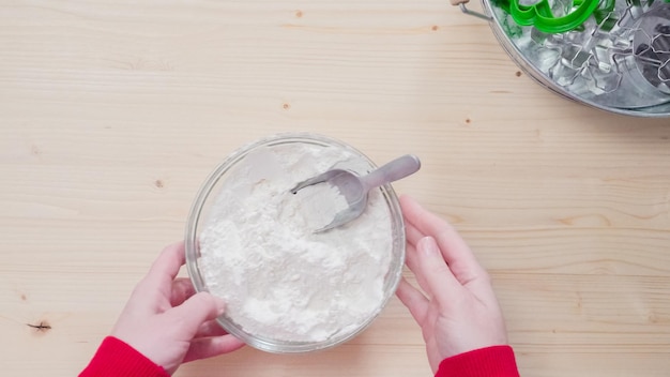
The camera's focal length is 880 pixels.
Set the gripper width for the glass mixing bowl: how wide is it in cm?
The glass mixing bowl: about 21.7cm.
